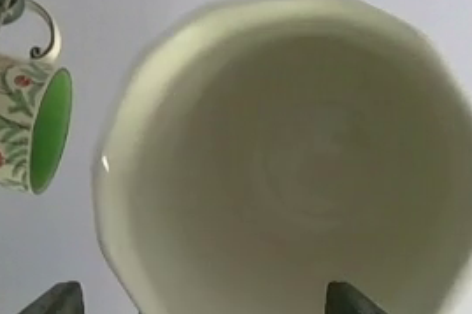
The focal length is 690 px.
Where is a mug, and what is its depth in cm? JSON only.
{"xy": [293, 148], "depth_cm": 17.2}
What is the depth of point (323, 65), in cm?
15.5
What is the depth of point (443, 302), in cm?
14.1
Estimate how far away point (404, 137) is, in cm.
15.4
